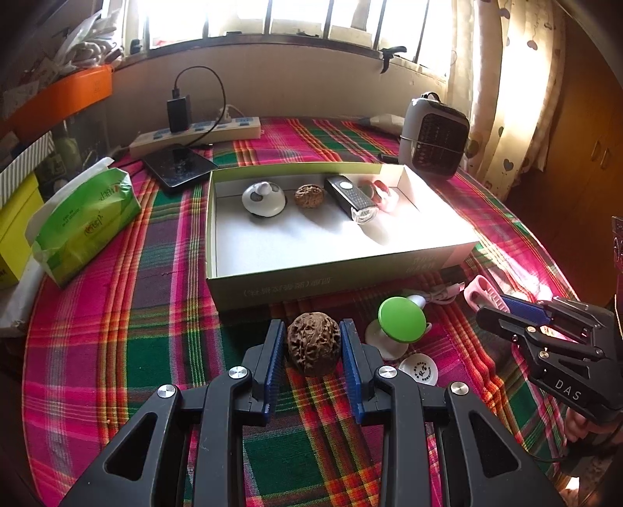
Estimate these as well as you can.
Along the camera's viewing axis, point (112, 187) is 0.180 m out.
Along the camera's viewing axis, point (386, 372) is 0.076 m out.
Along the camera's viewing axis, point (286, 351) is 0.112 m out.
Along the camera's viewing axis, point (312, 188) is 0.230 m out.
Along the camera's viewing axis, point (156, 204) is 0.231 m out.
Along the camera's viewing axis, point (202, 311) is 0.156 m out.
